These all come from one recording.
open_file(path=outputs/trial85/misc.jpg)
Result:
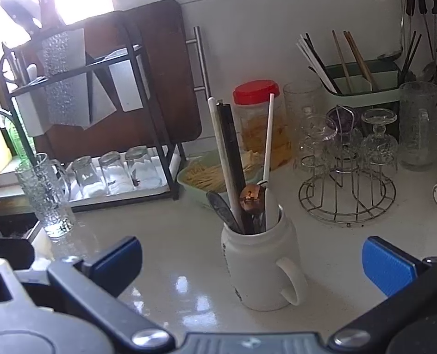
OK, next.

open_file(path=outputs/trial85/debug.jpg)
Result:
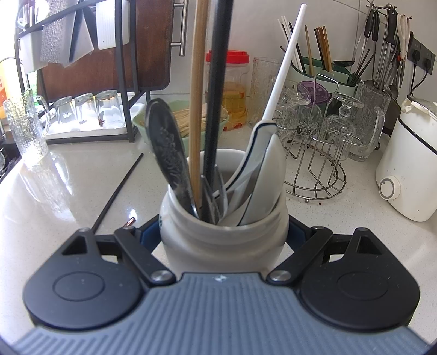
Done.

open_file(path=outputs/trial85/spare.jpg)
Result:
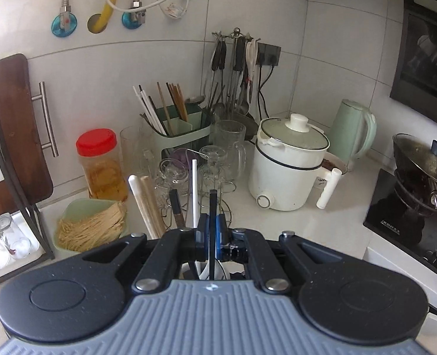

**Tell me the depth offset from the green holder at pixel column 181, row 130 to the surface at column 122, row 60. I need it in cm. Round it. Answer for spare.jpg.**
-12 centimeters

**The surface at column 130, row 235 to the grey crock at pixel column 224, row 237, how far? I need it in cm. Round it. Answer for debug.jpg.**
4 centimeters

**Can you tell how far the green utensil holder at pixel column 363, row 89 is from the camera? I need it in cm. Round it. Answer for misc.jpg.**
62 centimeters

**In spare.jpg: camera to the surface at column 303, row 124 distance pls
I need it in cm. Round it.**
47 centimeters

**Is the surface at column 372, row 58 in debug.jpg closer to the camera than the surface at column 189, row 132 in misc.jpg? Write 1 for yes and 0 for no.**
1

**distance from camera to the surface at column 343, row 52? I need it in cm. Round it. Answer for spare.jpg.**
79 centimeters

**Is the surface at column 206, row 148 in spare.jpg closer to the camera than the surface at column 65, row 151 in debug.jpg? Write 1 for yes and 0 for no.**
0

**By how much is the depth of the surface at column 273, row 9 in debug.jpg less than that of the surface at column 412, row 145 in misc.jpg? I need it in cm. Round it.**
16 centimeters

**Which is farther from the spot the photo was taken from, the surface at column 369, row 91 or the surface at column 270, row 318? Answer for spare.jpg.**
The surface at column 369, row 91

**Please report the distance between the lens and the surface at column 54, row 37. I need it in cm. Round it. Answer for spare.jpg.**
28 centimeters

